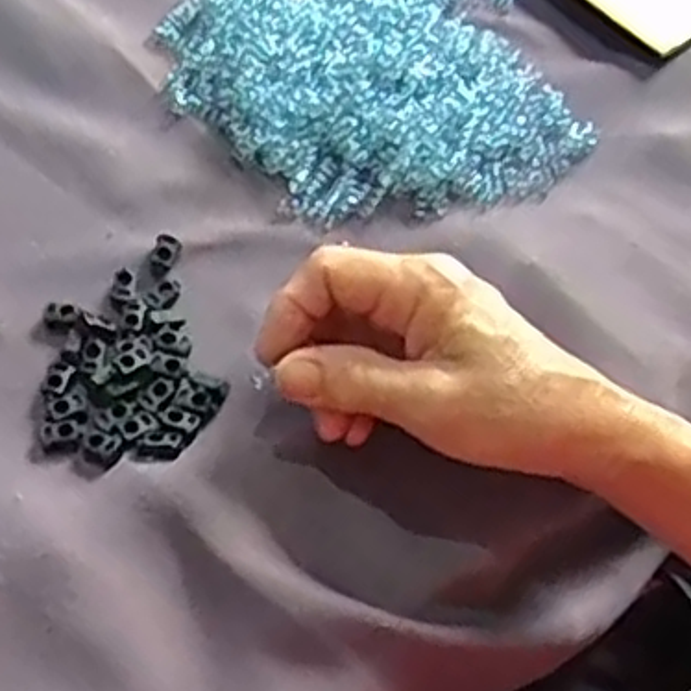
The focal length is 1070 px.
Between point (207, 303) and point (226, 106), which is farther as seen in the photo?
point (226, 106)

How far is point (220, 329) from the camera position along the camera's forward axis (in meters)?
0.41

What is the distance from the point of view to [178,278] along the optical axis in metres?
0.42

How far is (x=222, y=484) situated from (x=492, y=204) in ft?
0.57

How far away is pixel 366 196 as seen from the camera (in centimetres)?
45.3

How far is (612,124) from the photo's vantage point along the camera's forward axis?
48.8 centimetres

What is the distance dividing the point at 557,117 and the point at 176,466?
23.4 centimetres

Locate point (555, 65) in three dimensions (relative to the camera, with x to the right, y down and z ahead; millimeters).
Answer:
(98, -131, 507)

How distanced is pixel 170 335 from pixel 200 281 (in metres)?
0.03

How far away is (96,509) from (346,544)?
3.44 inches

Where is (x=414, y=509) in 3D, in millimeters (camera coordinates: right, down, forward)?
(25, 59, 391)

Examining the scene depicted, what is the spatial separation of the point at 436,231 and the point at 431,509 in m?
0.12

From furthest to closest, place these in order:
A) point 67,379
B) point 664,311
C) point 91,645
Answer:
point 664,311, point 67,379, point 91,645

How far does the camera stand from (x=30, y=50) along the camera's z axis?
1.573 feet

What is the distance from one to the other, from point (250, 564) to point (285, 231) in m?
0.15

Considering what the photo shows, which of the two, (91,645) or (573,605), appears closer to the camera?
(91,645)

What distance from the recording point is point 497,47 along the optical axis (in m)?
0.49

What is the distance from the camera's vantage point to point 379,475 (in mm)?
389

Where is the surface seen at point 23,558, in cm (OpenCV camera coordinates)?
(-10.9, 7.2, 35.7)

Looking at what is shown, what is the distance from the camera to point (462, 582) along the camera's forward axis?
38.4 centimetres

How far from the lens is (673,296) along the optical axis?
17.38 inches

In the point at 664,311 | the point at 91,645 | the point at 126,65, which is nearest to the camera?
the point at 91,645

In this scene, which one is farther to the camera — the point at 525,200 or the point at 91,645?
the point at 525,200
